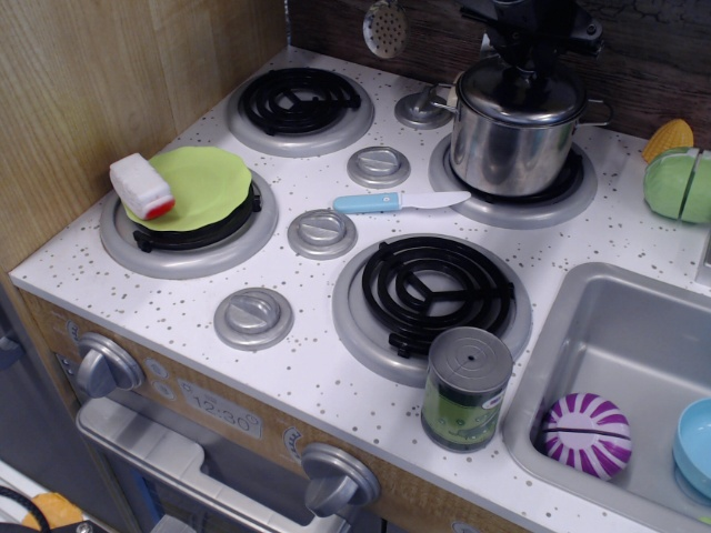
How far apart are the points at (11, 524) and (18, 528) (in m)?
0.003
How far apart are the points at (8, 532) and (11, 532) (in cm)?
0.1
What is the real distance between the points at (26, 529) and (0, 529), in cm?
1.0
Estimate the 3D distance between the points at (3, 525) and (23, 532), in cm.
0.9
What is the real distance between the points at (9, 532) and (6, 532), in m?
0.001
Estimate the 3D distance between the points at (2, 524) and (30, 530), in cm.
1.2
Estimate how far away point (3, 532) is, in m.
0.262
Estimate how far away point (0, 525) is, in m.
0.263
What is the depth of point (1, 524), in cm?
26.4
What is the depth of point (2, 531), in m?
0.262
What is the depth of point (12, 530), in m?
0.262
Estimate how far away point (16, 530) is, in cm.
26.2
